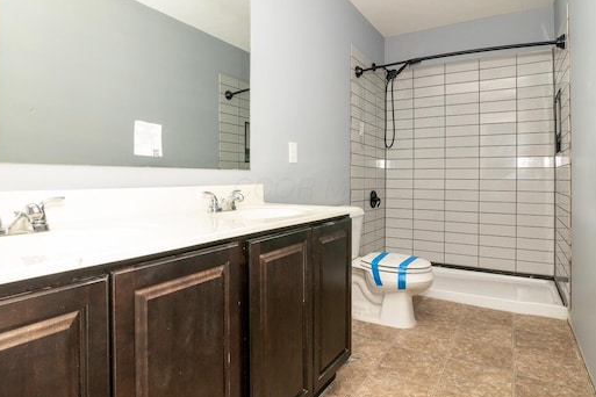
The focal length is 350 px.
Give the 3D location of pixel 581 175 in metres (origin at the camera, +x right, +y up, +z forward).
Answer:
(1.46, 0.12, 1.78)

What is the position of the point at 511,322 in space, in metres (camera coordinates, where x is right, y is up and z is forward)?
(1.38, -0.80, 2.27)

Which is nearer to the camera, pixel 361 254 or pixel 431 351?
pixel 431 351

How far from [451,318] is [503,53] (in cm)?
224

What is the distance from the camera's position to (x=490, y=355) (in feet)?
6.13

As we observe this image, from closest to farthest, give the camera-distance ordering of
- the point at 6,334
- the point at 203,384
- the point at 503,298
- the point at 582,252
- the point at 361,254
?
the point at 6,334
the point at 203,384
the point at 582,252
the point at 503,298
the point at 361,254

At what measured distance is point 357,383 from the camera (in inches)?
65.1

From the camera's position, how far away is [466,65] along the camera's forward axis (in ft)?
10.2

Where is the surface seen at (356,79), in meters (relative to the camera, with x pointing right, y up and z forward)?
(0.48, 0.98, 2.86)

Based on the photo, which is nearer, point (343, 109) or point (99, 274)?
point (99, 274)

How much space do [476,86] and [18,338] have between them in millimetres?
3452

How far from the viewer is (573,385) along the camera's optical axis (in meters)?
1.58

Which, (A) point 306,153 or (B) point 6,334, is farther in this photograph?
(A) point 306,153

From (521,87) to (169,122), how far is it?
2892 millimetres

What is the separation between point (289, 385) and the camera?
1252 mm

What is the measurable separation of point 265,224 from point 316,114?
1.38m

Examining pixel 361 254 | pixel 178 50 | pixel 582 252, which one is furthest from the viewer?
pixel 361 254

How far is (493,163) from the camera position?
304cm

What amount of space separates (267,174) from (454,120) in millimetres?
2139

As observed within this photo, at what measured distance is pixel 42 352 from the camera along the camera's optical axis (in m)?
0.62

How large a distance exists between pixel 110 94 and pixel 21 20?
0.30m

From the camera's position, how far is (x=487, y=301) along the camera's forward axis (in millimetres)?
2517

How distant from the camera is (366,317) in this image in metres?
2.38
